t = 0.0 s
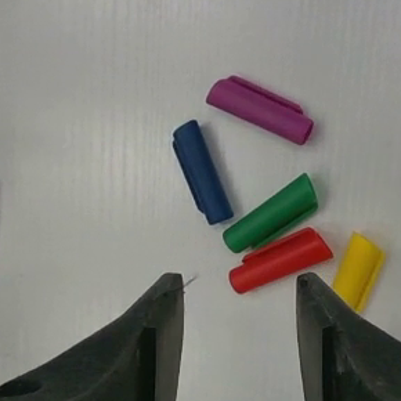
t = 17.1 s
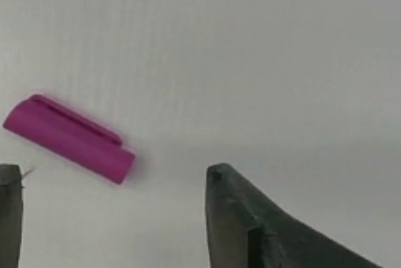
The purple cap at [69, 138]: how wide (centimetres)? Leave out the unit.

1.5

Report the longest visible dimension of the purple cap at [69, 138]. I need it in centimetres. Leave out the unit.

4.1

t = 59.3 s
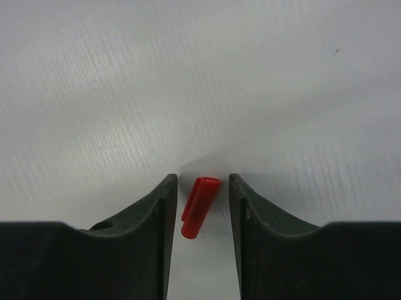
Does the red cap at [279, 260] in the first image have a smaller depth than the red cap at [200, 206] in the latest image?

No

